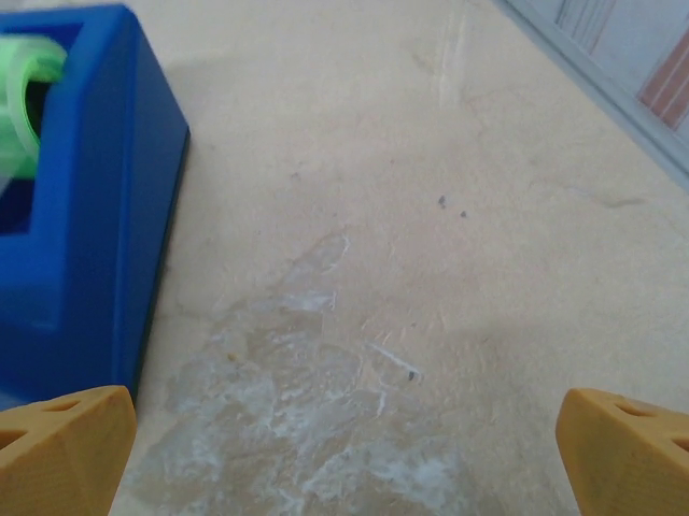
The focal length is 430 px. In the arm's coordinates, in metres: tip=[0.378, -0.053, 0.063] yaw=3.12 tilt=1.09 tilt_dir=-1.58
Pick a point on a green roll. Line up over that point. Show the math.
Green roll: at (24, 97)
Spot straight below the gripper: (351, 451)
Gap right in the picture ≈ -0.095 m
Gap up in the picture ≈ 0.083 m
Picture right, in the arm's axes = (cos(yaw), sin(yaw)) = (cos(3.12), sin(3.12)) = (-1.000, 0.022)
Picture up, in the arm's axes = (-sin(yaw), cos(yaw)) = (-0.022, -1.000)
Move = gap right × picture right + gap up × picture up = -0.095 × (-1.000, 0.022) + 0.083 × (-0.022, -1.000) = (0.093, -0.085) m
Goal = tip + move = (0.378, -0.053) + (0.093, -0.085) = (0.471, -0.138) m
Distance to move = √(0.093² + (-0.085)²) = 0.126 m
Lined up before moving (within 0.02 m)? 0.126 ≥ 0.02, so no
